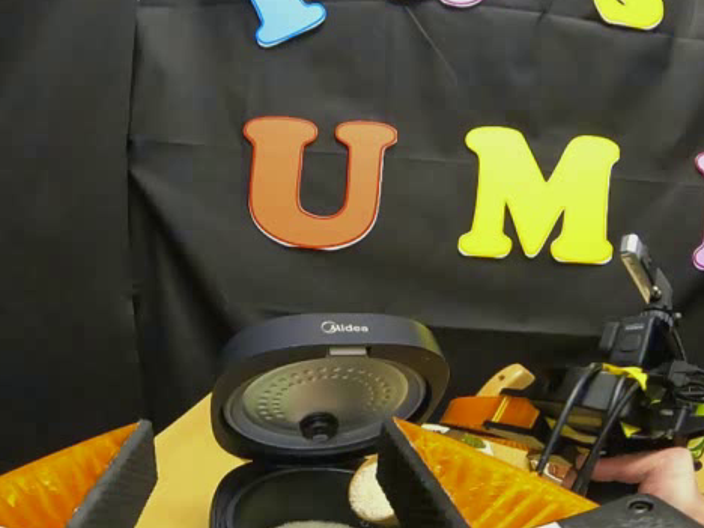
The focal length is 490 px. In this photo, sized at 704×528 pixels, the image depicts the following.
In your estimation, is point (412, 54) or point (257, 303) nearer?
point (412, 54)

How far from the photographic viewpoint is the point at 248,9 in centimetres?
87.3

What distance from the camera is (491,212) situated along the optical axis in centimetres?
91.6

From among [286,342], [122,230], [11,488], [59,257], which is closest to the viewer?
[11,488]

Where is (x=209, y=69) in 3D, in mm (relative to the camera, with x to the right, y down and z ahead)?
(-292, -464, 905)

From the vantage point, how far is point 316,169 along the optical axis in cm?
93.0

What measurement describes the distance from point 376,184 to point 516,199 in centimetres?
28.1

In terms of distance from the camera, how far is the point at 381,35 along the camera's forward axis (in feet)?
2.832

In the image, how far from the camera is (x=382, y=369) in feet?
1.368

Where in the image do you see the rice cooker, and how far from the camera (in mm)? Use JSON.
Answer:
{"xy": [319, 519], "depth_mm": 509}

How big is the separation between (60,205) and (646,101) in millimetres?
1215

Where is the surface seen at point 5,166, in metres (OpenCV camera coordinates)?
(-0.617, -0.190, 0.682)

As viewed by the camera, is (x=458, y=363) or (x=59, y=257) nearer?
(x=59, y=257)

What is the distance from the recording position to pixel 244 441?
1.524ft

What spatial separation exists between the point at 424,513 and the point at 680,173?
3.337 feet

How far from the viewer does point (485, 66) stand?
33.78 inches

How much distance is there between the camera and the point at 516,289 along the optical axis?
93.5 cm

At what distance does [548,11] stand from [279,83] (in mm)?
596
